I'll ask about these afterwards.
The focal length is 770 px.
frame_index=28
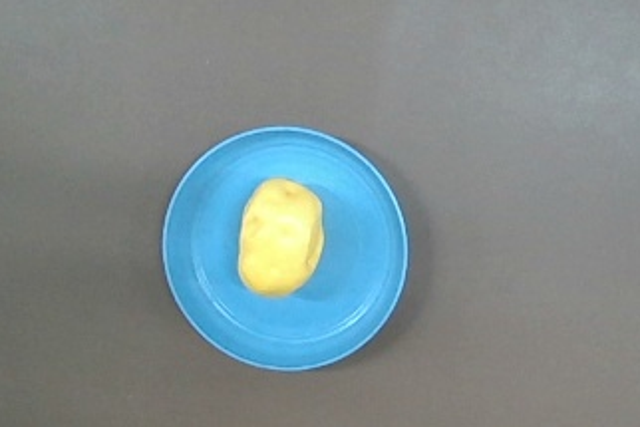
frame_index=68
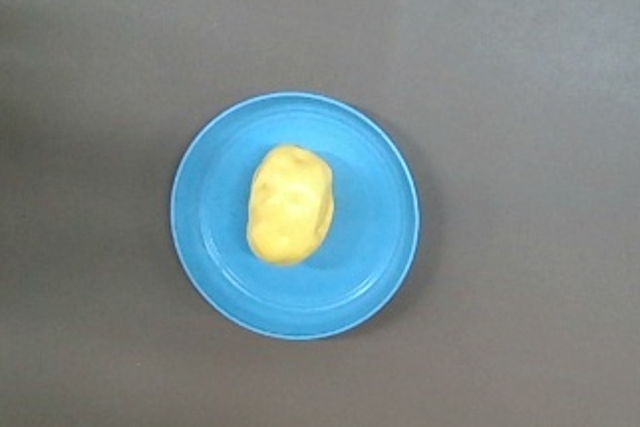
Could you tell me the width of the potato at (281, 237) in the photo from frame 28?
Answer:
Approximately 64 mm.
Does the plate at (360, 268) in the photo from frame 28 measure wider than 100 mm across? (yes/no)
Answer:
Yes.
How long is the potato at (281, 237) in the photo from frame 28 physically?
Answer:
Approximately 92 mm.
